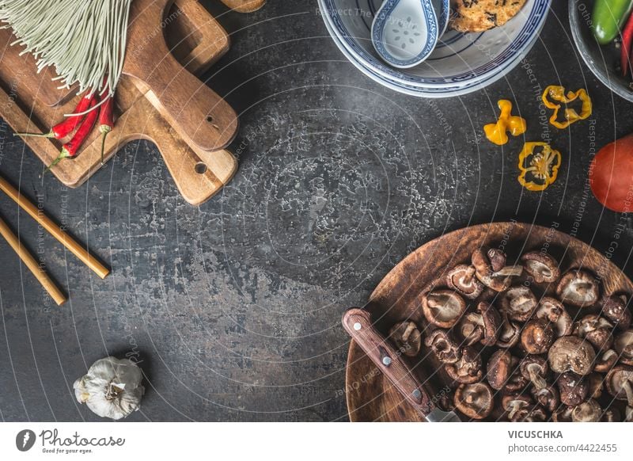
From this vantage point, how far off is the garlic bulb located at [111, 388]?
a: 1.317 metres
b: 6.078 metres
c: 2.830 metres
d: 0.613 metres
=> d
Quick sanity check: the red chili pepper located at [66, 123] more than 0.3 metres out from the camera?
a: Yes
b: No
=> a
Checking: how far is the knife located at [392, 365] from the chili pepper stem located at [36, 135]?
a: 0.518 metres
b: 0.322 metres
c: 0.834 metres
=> b
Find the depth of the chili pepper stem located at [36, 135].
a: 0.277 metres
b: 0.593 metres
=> b
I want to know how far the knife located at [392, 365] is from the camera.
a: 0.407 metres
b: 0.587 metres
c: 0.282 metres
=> b
